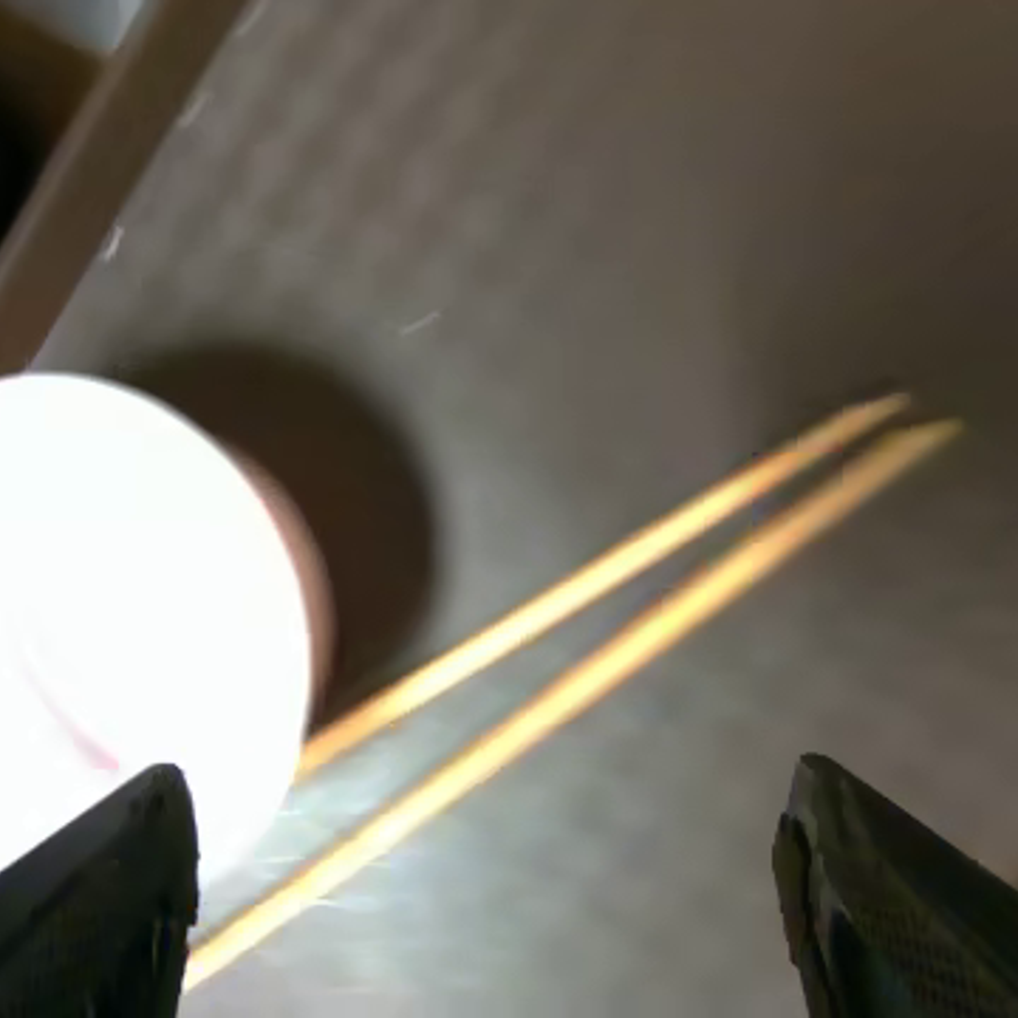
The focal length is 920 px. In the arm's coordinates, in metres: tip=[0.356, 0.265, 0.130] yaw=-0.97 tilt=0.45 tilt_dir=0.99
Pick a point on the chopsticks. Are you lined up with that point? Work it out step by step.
Chopsticks: at (634, 555)
Spot straight below the gripper: (574, 637)
Error right in the picture ≈ 0.015 m
Error up in the picture ≈ 0.020 m
Picture right, in the arm's axes = (cos(yaw), sin(yaw)) = (cos(-0.97), sin(-0.97)) = (0.565, -0.825)
Picture up, in the arm's axes = (-sin(yaw), cos(yaw)) = (0.825, 0.565)
Move = error right × picture right + error up × picture up = 0.015 × (0.565, -0.825) + 0.020 × (0.825, 0.565) = (0.025, -0.001) m
Target = tip + move = (0.356, 0.265) + (0.025, -0.001) = (0.381, 0.264) m
Length of the move = √(0.025² + (-0.001)²) = 0.025 m
Lined up (within 0.02 m)? 0.025 ≥ 0.02, so no
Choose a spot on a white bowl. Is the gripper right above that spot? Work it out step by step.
White bowl: at (57, 623)
Spot straight below the gripper: (574, 637)
Error right in the picture ≈ -0.141 m
Error up in the picture ≈ -0.001 m
Picture right, in the arm's axes = (cos(yaw), sin(yaw)) = (cos(-0.97), sin(-0.97)) = (0.565, -0.825)
Picture up, in the arm's axes = (-sin(yaw), cos(yaw)) = (0.825, 0.565)
Move = error right × picture right + error up × picture up = -0.141 × (0.565, -0.825) + (-0.001) × (0.825, 0.565) = (-0.080, 0.116) m
Target = tip + move = (0.356, 0.265) + (-0.080, 0.116) = (0.276, 0.381) m
Length of the move = √((-0.080)² + 0.116²) = 0.141 m
Lined up (within 0.02 m)? 0.141 ≥ 0.02, so no
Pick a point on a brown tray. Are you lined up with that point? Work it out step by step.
Brown tray: at (764, 255)
Spot straight below the gripper: (574, 637)
Error right in the picture ≈ 0.045 m
Error up in the picture ≈ 0.092 m
Picture right, in the arm's axes = (cos(yaw), sin(yaw)) = (cos(-0.97), sin(-0.97)) = (0.565, -0.825)
Picture up, in the arm's axes = (-sin(yaw), cos(yaw)) = (0.825, 0.565)
Move = error right × picture right + error up × picture up = 0.045 × (0.565, -0.825) + 0.092 × (0.825, 0.565) = (0.101, 0.015) m
Target = tip + move = (0.356, 0.265) + (0.101, 0.015) = (0.457, 0.280) m
Length of the move = √(0.101² + 0.015²) = 0.102 m
Lined up (within 0.02 m)? 0.102 ≥ 0.02, so no
